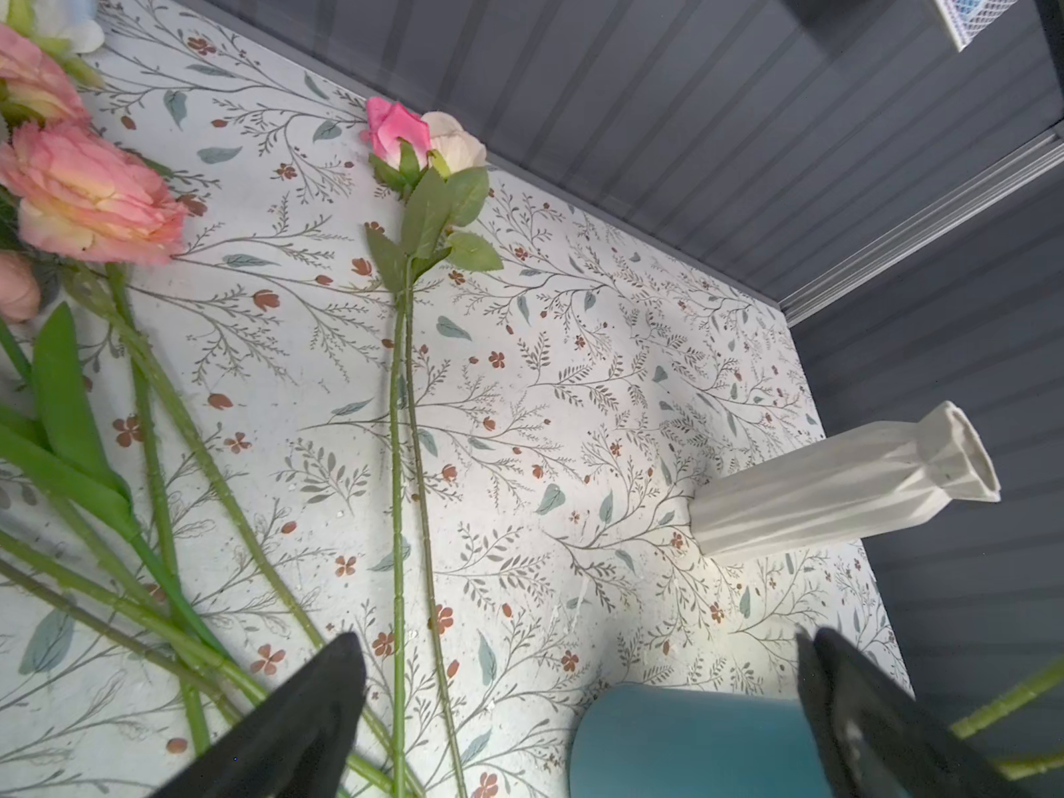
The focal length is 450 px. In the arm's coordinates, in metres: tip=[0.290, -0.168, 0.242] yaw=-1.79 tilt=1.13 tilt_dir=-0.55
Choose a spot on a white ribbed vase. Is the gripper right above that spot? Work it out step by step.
White ribbed vase: pixel (844, 484)
Where the gripper would land: (345, 686)
Gap right in the image ≈ 0.300 m
Gap up in the image ≈ 0.127 m
Image right, in the arm's axes = (cos(yaw), sin(yaw)) = (cos(-1.79), sin(-1.79)) = (-0.217, -0.976)
Image up, in the arm's axes = (-sin(yaw), cos(yaw)) = (0.976, -0.217)
Move = gap right × image right + gap up × image up = 0.300 × (-0.217, -0.976) + 0.127 × (0.976, -0.217) = (0.059, -0.320) m
New position = tip + move = (0.290, -0.168) + (0.059, -0.320) = (0.349, -0.488) m
Distance to move = √(0.059² + (-0.320)²) = 0.325 m
Lined up (within 0.02 m)? 0.325 ≥ 0.02, so no
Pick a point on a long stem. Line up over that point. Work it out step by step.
Long stem: pixel (398, 135)
Where the gripper would land: (345, 686)
Gap right in the image ≈ -0.066 m, ignoring height (the point only appears right of the landing spot because of the viewpoint)
Gap up in the image ≈ 0.354 m
Image right, in the arm's axes = (cos(yaw), sin(yaw)) = (cos(-1.79), sin(-1.79)) = (-0.217, -0.976)
Image up, in the arm's axes = (-sin(yaw), cos(yaw)) = (0.976, -0.217)
Move = gap right × image right + gap up × image up = -0.066 × (-0.217, -0.976) + 0.354 × (0.976, -0.217) = (0.360, -0.012) m
New position = tip + move = (0.290, -0.168) + (0.360, -0.012) = (0.650, -0.180) m
Distance to move = √(0.360² + (-0.012)²) = 0.360 m
Lined up before moving (within 0.02 m)? 0.360 ≥ 0.02, so no
